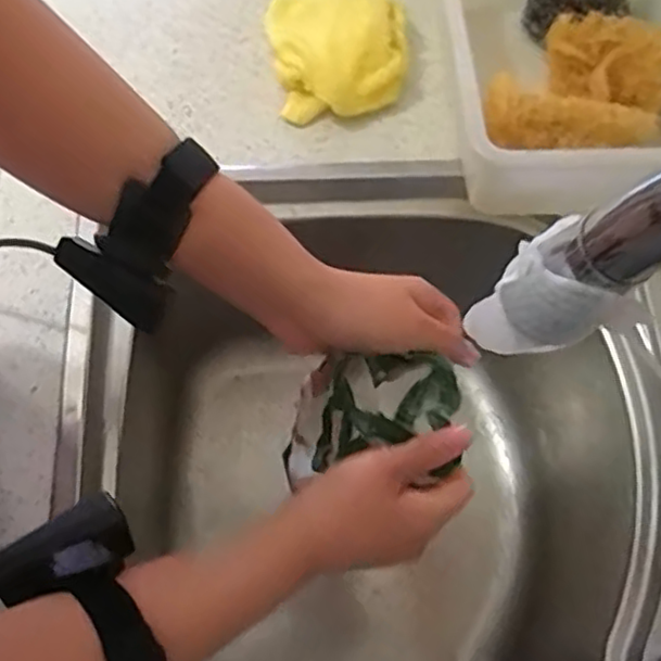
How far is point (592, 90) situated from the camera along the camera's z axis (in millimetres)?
571

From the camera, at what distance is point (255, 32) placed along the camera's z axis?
0.641 meters

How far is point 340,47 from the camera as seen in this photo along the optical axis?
59.0 cm

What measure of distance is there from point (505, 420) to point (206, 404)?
0.277 metres

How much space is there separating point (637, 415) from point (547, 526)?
15.4 centimetres

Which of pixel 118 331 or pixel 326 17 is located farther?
pixel 326 17

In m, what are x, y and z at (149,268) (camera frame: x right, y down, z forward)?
(-0.104, -0.033, 0.399)

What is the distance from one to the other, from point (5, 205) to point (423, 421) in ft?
1.231

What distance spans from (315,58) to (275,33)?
6.5cm

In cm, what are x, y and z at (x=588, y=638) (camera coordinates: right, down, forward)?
(20.4, 24.6, 54.5)

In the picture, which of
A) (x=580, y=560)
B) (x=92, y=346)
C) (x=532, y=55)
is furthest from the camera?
(x=532, y=55)

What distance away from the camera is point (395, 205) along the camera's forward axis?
57.7cm

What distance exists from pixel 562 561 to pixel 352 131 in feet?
1.279

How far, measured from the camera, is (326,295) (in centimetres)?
38.9

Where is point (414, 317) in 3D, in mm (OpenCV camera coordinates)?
(46, -4, 412)

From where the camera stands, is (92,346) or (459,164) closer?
(92,346)

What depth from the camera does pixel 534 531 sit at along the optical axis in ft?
2.002

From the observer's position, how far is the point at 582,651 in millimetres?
546

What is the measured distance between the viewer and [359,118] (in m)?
0.594

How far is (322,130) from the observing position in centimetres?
59.3

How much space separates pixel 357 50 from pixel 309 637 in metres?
0.484

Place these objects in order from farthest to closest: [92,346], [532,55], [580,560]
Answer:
[532,55], [580,560], [92,346]

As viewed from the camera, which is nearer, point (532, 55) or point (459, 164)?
point (459, 164)
